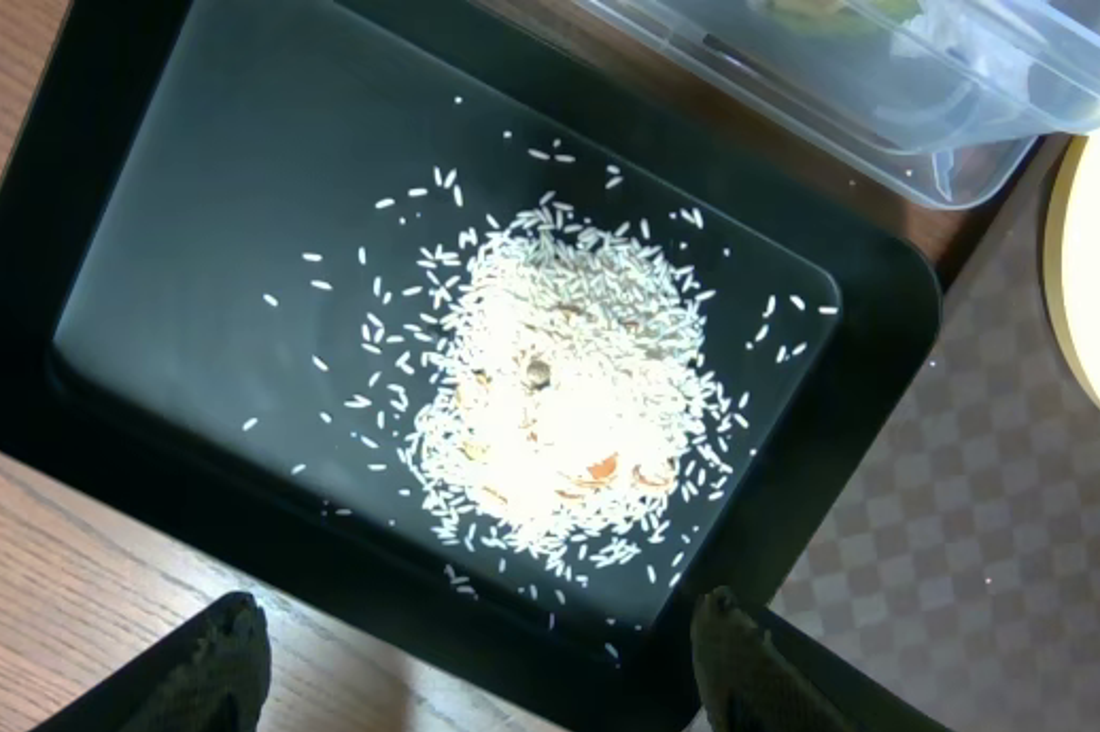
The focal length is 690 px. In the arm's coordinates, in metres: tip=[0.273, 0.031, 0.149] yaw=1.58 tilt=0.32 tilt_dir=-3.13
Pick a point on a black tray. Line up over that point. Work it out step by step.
Black tray: pixel (117, 351)
Going straight down, the gripper lands at: (471, 417)
Gap right in the picture ≈ -0.129 m
Gap up in the picture ≈ 0.021 m
Picture right, in the arm's axes = (cos(yaw), sin(yaw)) = (cos(1.58), sin(1.58)) = (-0.009, 1.000)
Picture up, in the arm's axes = (-sin(yaw), cos(yaw)) = (-1.000, -0.009)
Move = gap right × picture right + gap up × picture up = -0.129 × (-0.009, 1.000) + 0.021 × (-1.000, -0.009) = (-0.020, -0.129) m
Target = tip + move = (0.273, 0.031) + (-0.020, -0.129) = (0.253, -0.098) m
Length of the move = √((-0.020)² + (-0.129)²) = 0.131 m
Lined up before the move (within 0.02 m)? 0.131 ≥ 0.02, so no
